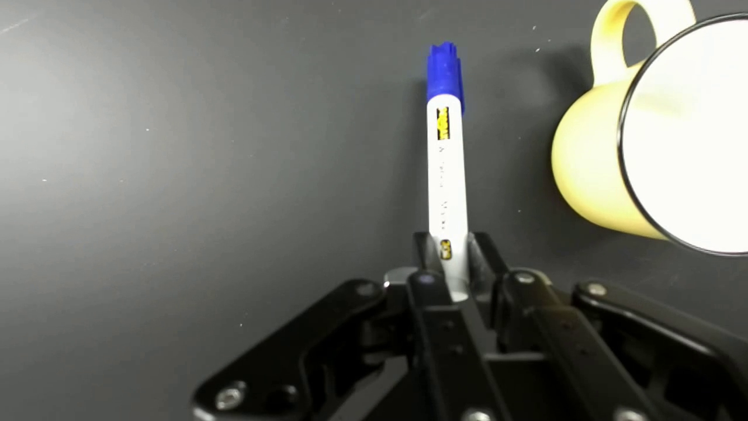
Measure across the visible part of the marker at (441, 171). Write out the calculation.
Real size ≈ 1.5 cm
Opposite edges: (428, 172), (464, 171)
Apparent size = sqrt((464 - 428)^2 + (172 - 171)^2) = 36 px
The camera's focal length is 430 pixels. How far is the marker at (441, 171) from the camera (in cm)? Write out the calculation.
Distance = focal length * real size / apparent size = 430 * 1.5 / 36 = 17.9 cm
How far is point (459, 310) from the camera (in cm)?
10.4
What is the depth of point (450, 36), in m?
0.256
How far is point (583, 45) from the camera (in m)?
0.255
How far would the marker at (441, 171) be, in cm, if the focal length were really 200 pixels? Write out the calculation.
Distance = focal length * real size / apparent size = 200 * 1.5 / 36 = 8.3 cm
